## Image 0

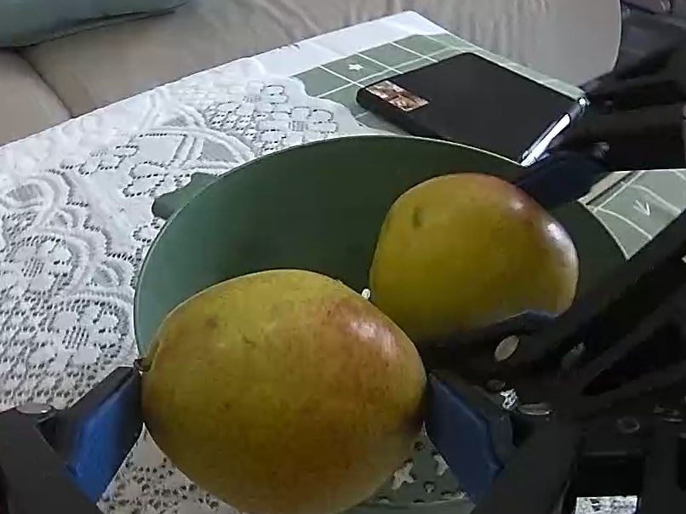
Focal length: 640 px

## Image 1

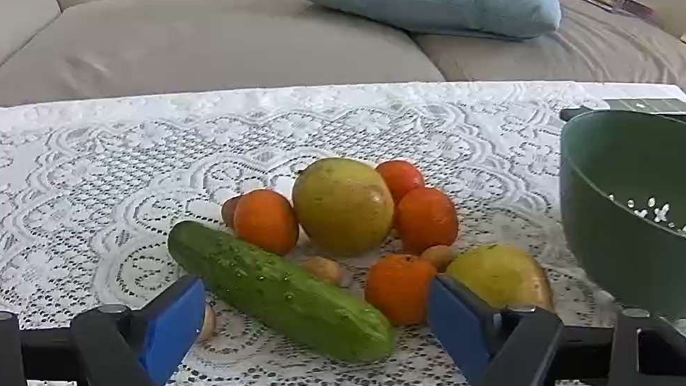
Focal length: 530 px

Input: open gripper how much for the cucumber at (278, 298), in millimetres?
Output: 38
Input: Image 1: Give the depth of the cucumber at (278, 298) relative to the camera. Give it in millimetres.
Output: 274
